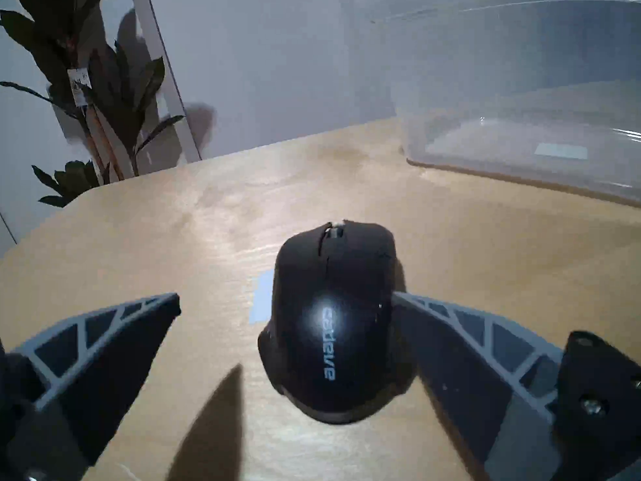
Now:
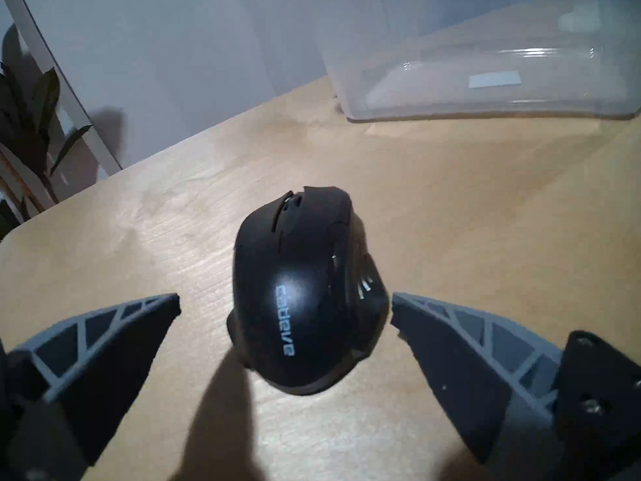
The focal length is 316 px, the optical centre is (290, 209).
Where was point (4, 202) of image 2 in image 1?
[90, 164]
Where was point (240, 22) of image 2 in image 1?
[340, 50]
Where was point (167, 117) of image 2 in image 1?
[253, 125]
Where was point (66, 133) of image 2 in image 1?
[161, 118]
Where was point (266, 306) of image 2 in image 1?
moved
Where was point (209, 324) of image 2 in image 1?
[221, 309]
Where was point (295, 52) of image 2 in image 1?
[386, 88]
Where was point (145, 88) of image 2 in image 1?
[239, 94]
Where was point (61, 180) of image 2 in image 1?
[145, 157]
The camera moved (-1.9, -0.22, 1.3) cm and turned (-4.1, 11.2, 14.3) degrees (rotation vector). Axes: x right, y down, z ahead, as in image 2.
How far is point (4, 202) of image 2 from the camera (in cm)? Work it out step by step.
In image 1: (90, 164)
Lens distortion: too large to triangulate
Depth by eye ≈ 98.2 cm
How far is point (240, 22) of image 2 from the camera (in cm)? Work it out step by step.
In image 1: (340, 50)
Lens distortion: too large to triangulate
Depth by eye ≈ 126.3 cm
